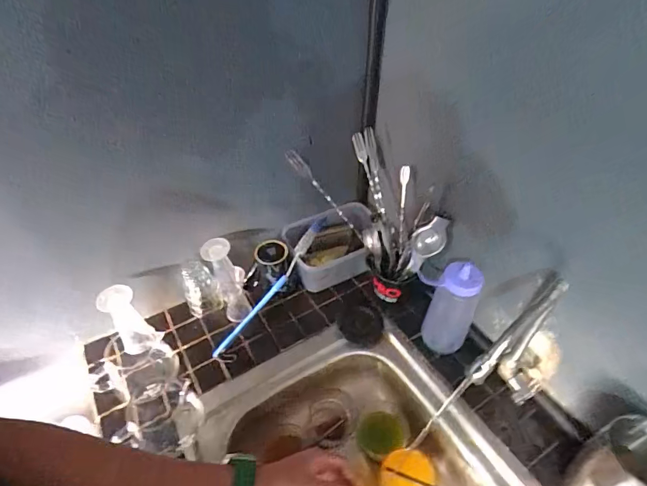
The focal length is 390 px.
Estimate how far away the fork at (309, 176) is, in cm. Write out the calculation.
Endpoints: (286, 151), (362, 236)
Real size ≈ 19.7 cm
Apparent size = sqrt((362 - 286)^2 + (236 - 151)^2) = 114 px
Depth = focal length * real size / apparent size = 390 * 19.7 / 114 = 67.4 cm
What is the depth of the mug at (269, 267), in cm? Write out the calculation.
Endpoints: (278, 239), (261, 295)
Real size ≈ 11.5 cm
Apparent size = sqrt((278 - 261)^2 + (295 - 239)^2) = 59 px
Depth = focal length * real size / apparent size = 390 * 11.5 / 59 = 76.0 cm
